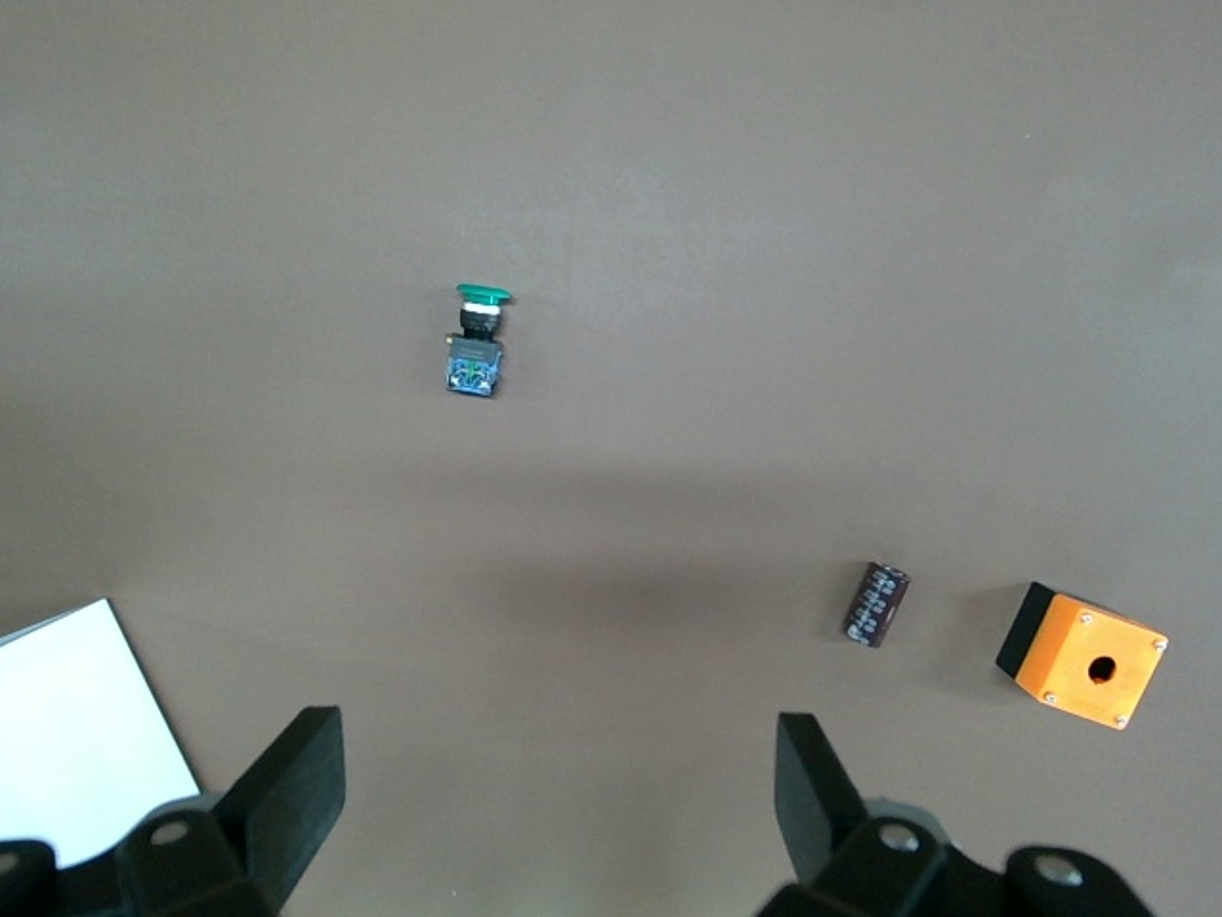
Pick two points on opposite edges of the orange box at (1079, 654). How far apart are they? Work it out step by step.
True size ≈ 7.9 cm
Edge pixels: (1056, 705), (1102, 608)
Apparent size = sqrt((1102 - 1056)^2 + (705 - 608)^2) = 107 px
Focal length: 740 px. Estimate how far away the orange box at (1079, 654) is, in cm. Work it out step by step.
Depth = focal length * true size / apparent size = 740 * 7.9 / 107 = 54.6 cm
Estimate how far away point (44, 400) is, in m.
0.570
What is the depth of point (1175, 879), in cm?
63.5
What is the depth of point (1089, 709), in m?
0.543
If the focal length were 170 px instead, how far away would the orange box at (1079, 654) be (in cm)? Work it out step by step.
Depth = focal length * true size / apparent size = 170 * 7.9 / 107 = 12.6 cm
